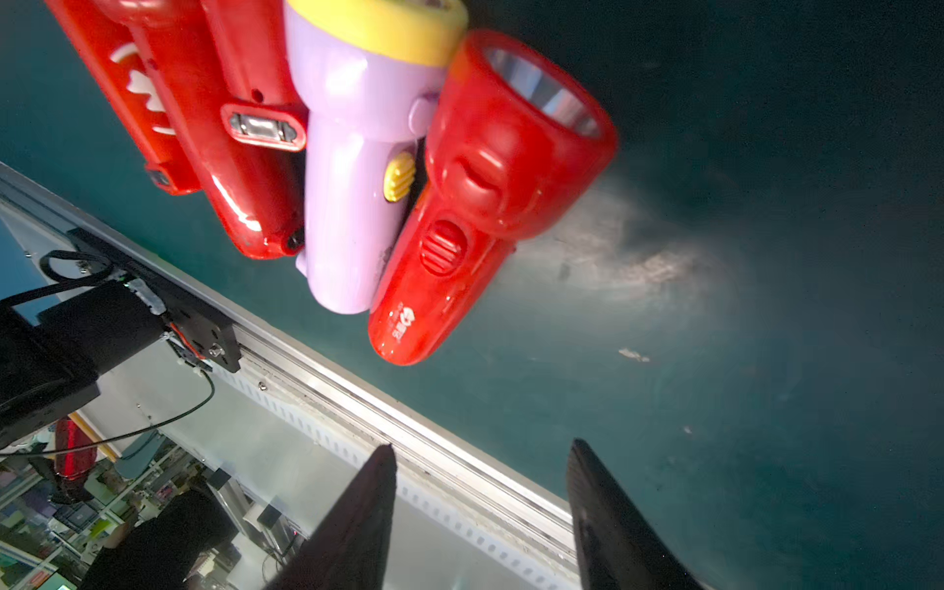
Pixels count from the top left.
In the gripper's forward direction, the gap from the tips to the end red flashlight at pixel (459,203) measures 0.022 meters.
In its own frame, the gripper should go toward the end red flashlight at pixel (459,203) by 0.008 meters to the left and 0.068 meters up.
